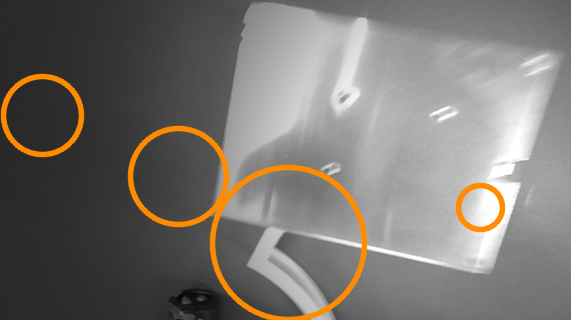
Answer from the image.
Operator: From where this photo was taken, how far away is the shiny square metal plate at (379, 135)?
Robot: 20.0 centimeters
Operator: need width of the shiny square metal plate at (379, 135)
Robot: 13.2 centimeters
